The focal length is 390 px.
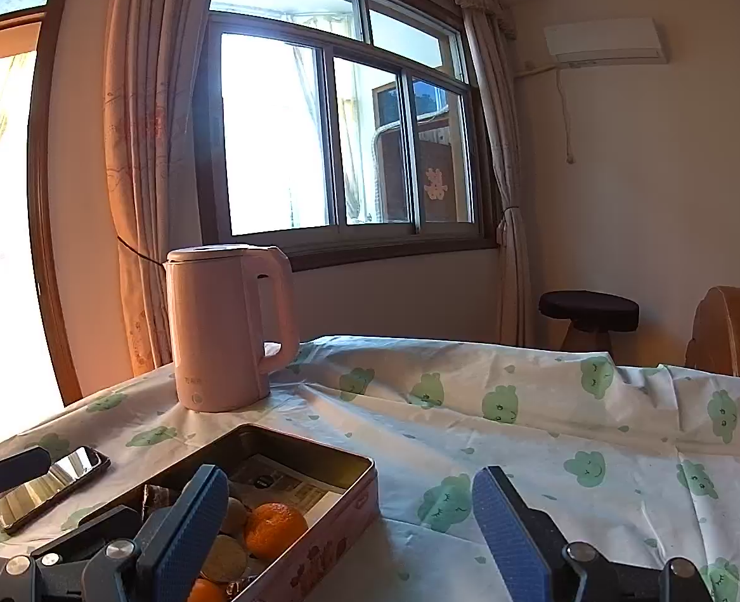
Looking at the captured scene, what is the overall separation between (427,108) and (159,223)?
1.68 metres

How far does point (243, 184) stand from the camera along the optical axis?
1.35 meters

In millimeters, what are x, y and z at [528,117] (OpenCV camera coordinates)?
(1094, -1314, 2341)

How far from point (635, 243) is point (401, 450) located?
2.36 meters

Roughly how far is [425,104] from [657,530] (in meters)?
2.26

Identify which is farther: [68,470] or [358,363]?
[358,363]

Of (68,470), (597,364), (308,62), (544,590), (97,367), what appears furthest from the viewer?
(308,62)

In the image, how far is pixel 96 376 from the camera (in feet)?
3.09

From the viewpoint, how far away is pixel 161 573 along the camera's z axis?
0.06 metres

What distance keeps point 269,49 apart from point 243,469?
1632 millimetres

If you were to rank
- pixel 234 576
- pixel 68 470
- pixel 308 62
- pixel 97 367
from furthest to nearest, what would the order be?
pixel 308 62, pixel 97 367, pixel 68 470, pixel 234 576

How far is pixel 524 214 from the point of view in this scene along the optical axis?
94.32 inches

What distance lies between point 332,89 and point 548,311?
1548 millimetres

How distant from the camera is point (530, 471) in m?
0.32

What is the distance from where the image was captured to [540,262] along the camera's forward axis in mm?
2488

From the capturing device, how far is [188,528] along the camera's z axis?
77mm

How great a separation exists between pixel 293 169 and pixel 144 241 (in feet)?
2.44

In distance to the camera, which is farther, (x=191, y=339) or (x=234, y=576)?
(x=191, y=339)

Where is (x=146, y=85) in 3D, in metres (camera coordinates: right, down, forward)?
(-0.622, -0.660, 0.872)

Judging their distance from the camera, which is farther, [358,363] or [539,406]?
[358,363]

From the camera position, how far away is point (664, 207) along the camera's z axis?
1817mm

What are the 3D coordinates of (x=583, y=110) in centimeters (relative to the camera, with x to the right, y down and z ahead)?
(138.4, -130.7, 206.1)

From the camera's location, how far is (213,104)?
3.746ft
